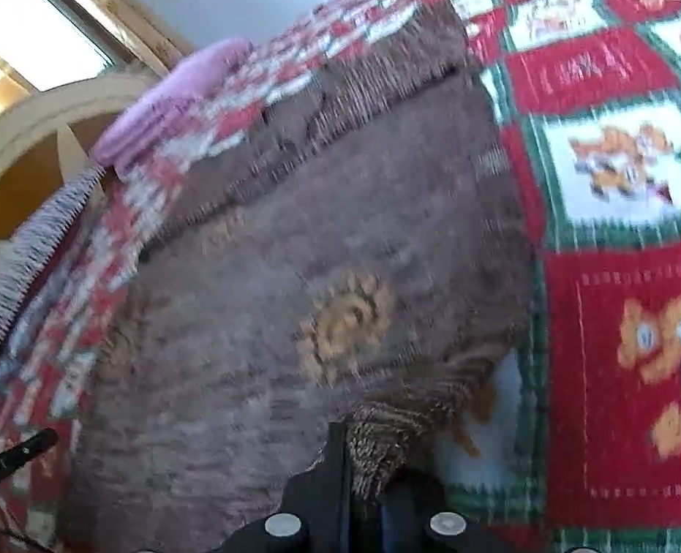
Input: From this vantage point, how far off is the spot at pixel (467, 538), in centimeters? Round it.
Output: 7 cm
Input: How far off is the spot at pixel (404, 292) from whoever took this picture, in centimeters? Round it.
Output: 19 cm
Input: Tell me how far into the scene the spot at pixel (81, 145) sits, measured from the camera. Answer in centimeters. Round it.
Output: 142 cm
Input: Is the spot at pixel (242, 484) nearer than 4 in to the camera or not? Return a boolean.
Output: false
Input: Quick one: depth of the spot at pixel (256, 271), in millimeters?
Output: 300 mm
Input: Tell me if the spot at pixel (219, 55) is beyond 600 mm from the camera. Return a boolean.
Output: true
